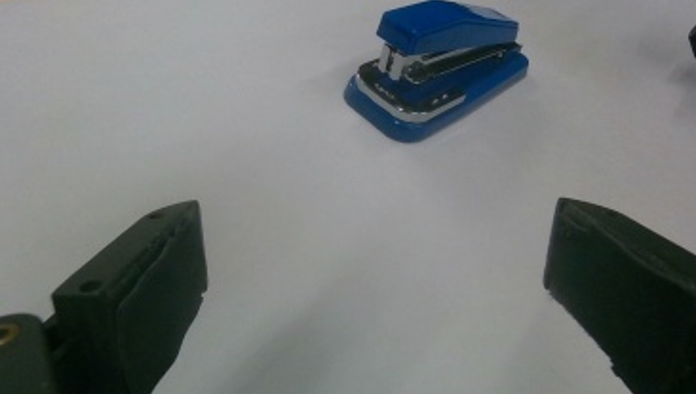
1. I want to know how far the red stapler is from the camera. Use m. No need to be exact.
no red stapler in this image
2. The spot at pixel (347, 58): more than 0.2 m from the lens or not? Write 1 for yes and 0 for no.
1
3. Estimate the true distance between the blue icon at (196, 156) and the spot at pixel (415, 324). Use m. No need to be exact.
blue icon not visible
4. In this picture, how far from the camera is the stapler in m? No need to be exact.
0.23
